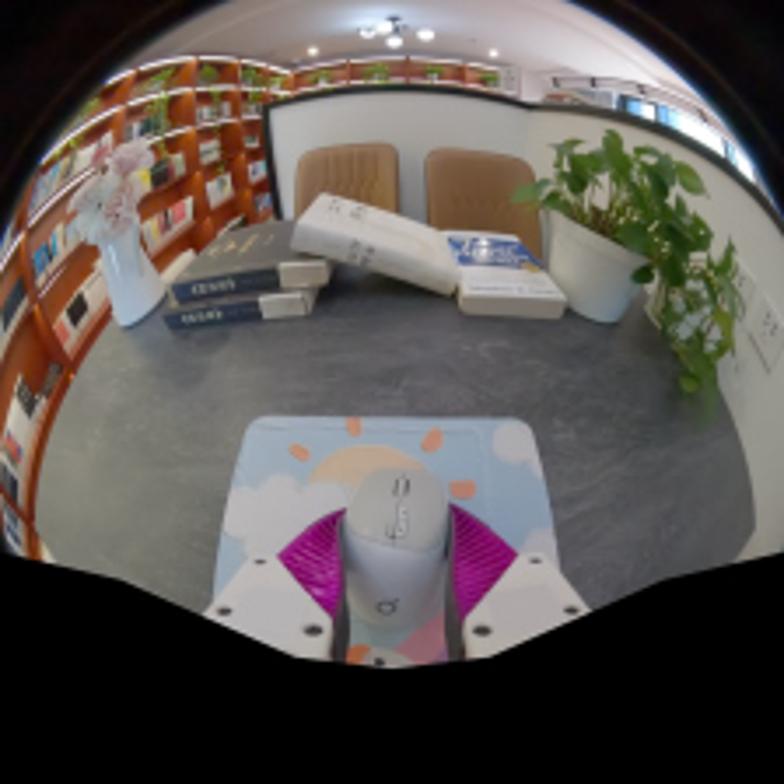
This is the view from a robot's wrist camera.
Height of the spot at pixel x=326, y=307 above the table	0.0cm
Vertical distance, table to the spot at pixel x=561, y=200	15.3cm
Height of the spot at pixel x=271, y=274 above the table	5.4cm
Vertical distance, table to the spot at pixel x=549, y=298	3.1cm
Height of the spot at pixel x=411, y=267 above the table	4.4cm
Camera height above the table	22.0cm
